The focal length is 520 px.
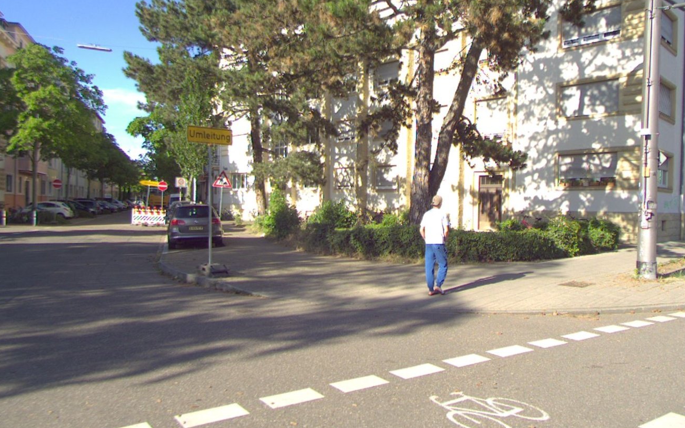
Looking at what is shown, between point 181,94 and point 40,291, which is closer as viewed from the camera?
point 40,291

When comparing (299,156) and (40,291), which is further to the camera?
(299,156)

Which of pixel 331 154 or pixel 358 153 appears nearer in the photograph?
pixel 358 153

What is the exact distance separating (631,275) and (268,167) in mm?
20092

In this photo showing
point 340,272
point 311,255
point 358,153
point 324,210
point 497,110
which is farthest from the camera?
point 358,153

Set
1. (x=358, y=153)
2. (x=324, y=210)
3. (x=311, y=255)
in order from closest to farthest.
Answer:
(x=311, y=255), (x=324, y=210), (x=358, y=153)

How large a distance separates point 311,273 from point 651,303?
6225mm

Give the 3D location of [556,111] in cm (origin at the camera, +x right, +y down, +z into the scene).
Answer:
(1007, -462, 2406)

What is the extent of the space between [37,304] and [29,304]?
111 millimetres

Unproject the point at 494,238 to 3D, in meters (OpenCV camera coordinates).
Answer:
(3.95, 0.62, 13.38)

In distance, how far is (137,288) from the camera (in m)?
9.21

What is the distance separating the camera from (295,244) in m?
16.5

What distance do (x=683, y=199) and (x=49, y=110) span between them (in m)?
38.1

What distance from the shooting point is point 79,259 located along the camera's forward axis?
13466 millimetres

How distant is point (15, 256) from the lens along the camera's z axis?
13772mm

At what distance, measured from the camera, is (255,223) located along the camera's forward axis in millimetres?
26548

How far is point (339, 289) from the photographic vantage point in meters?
9.50

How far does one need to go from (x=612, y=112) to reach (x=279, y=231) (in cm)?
1522

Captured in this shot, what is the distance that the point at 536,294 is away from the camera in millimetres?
8929

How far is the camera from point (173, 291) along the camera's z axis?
894 centimetres

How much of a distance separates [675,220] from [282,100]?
19.9 metres

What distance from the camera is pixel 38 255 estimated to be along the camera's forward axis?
1397 cm

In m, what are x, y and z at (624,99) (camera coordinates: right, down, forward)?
(12.11, -4.75, 21.88)
